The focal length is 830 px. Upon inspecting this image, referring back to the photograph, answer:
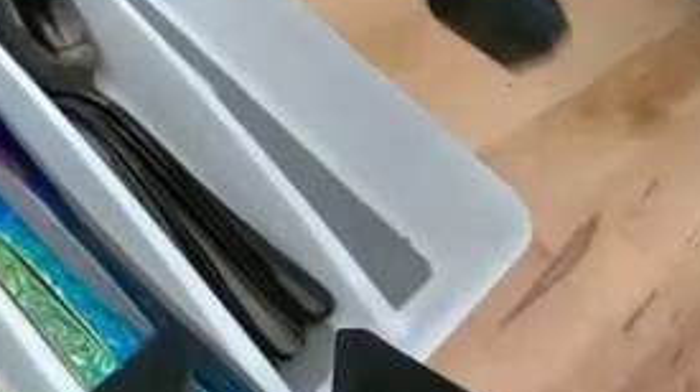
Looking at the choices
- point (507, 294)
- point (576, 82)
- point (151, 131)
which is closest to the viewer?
point (151, 131)

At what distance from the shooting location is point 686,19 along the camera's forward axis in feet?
1.880

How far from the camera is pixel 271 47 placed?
383 mm

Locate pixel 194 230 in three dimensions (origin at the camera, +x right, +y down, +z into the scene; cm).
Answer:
(-6.2, 1.4, 32.3)

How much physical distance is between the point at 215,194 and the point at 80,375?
0.100 m

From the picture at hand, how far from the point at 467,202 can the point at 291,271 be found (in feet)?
0.289

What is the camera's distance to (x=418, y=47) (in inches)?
17.96

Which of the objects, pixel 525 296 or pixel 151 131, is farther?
pixel 525 296

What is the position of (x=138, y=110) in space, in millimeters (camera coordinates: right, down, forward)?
(-91, -37, 344)

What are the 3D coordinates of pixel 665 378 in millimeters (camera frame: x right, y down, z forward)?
(136, 81, 393)

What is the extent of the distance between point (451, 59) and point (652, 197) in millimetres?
125

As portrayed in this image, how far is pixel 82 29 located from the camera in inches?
13.44

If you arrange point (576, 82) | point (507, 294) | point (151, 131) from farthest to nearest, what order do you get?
point (576, 82) > point (507, 294) > point (151, 131)

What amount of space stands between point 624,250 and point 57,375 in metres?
0.286

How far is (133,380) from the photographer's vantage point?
0.085 metres

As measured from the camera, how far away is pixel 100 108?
33.6cm

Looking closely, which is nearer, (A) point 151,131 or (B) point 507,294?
(A) point 151,131

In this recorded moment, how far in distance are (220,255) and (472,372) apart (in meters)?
0.116

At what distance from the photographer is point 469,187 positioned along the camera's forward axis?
1.228 feet

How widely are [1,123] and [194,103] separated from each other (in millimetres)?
78

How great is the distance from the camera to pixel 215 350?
296 millimetres

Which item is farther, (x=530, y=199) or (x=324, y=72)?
(x=530, y=199)

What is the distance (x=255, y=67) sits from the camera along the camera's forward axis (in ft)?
1.262
